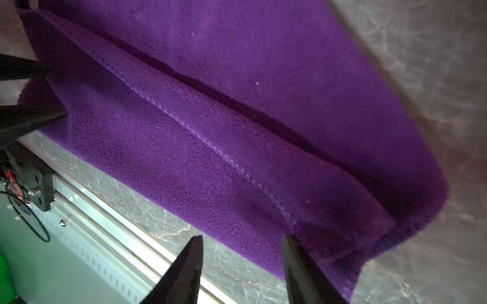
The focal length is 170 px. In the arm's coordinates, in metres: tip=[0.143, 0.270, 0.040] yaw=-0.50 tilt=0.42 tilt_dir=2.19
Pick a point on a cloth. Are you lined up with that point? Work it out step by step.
Cloth: at (230, 106)
Where the gripper would land: (255, 219)
Offset right in the picture ≈ -0.018 m
Offset up in the picture ≈ 0.070 m
Picture right, in the arm's axes = (cos(yaw), sin(yaw)) = (cos(-0.50), sin(-0.50)) = (0.878, -0.479)
Picture up, in the arm's axes = (-sin(yaw), cos(yaw)) = (0.479, 0.878)
Move = offset right * picture right + offset up * picture up = -0.018 * (0.878, -0.479) + 0.070 * (0.479, 0.878) = (0.018, 0.070) m
New position = tip + move = (0.143, 0.270) + (0.018, 0.070) = (0.161, 0.340) m
Distance to move = sqrt(0.018^2 + 0.070^2) = 0.072 m
Lined up (within 0.02 m)? 0.072 >= 0.02, so no
